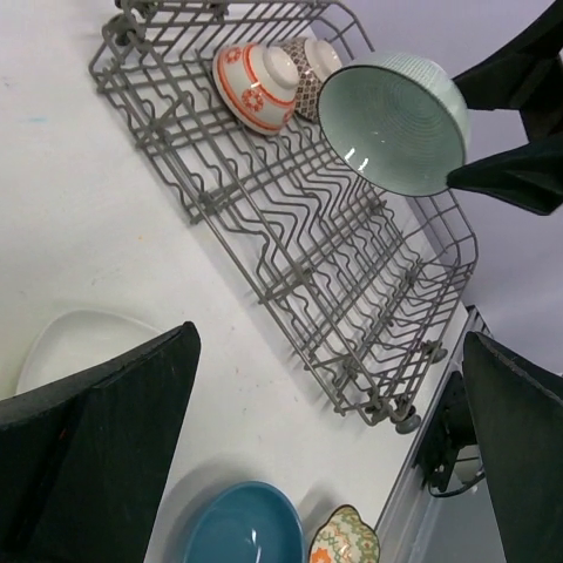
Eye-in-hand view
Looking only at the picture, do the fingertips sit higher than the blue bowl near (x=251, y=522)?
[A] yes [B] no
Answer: A
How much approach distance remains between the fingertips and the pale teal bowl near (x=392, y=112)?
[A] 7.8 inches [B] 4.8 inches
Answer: A
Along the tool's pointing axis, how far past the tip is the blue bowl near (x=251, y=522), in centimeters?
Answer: 0.9 centimeters
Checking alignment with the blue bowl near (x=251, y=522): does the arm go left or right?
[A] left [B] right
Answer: A
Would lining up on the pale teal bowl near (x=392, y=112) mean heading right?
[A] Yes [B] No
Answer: A
